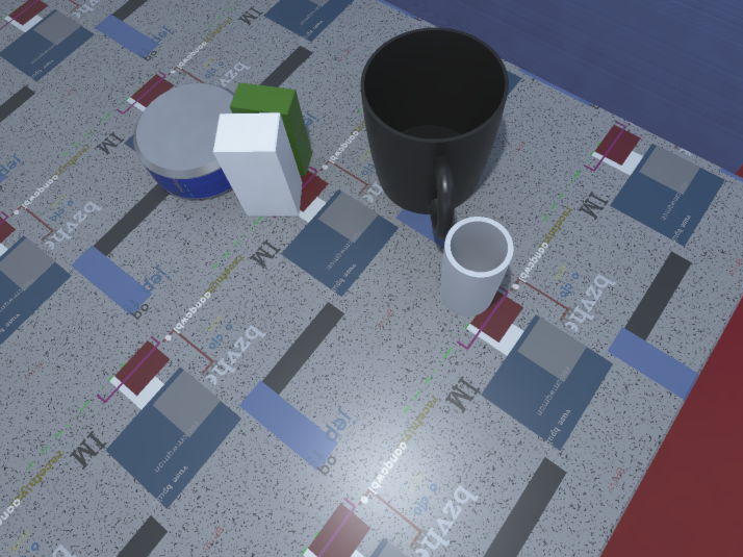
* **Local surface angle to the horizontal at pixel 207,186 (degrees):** 90
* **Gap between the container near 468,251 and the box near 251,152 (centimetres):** 11.3
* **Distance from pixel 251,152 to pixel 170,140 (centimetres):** 9.5
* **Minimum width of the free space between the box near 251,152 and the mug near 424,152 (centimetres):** 5.1
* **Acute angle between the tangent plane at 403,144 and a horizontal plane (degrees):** 90
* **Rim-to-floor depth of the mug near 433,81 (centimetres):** 8.3
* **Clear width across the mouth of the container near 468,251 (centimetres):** 3.2
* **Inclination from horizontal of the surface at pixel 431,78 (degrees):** 87
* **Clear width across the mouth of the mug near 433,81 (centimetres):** 8.3
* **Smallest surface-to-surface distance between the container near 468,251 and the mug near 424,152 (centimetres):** 0.5
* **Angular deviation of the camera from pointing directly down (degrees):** 24
